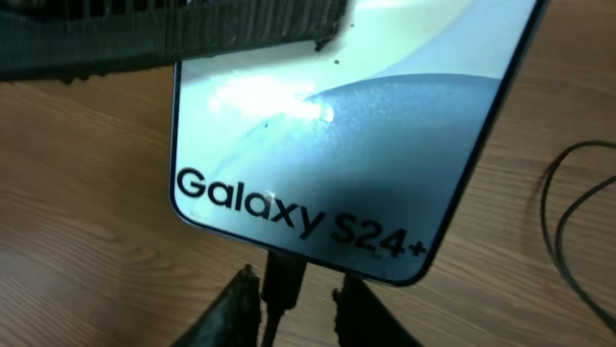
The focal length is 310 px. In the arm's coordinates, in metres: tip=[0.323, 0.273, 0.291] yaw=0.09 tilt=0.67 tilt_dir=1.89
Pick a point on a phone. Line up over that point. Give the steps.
Phone: at (328, 138)
Going straight down, the gripper lands at: (348, 253)
Gap right in the image ≈ 0.010 m (measured in the arm's xy plane; from this camera angle, the point appears left of the landing spot)
Gap up in the image ≈ 0.036 m
Image right, in the arm's axes = (cos(yaw), sin(yaw)) = (cos(0.09), sin(0.09)) = (0.996, 0.090)
Image up, in the arm's axes = (-sin(yaw), cos(yaw)) = (-0.090, 0.996)
Move = gap right · image right + gap up · image up = 0.010 · (0.996, 0.090) + 0.036 · (-0.090, 0.996) = (0.007, 0.037) m
New position = tip + move = (0.323, 0.273) + (0.007, 0.037) = (0.330, 0.310) m
Length of the move = √(0.007² + 0.037²) = 0.038 m
Lined up to begin with (within 0.02 m)? 0.038 ≥ 0.02, so no
